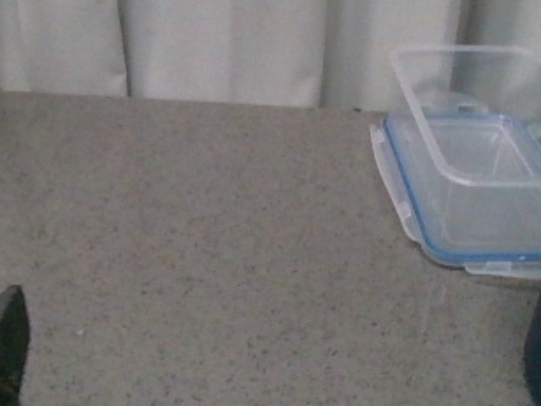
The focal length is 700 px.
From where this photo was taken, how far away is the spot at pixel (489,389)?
Approx. 41.0 centimeters.

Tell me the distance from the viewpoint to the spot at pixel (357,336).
Approx. 43.6 centimeters.

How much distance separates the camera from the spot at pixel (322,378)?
Approx. 41.0 centimeters.

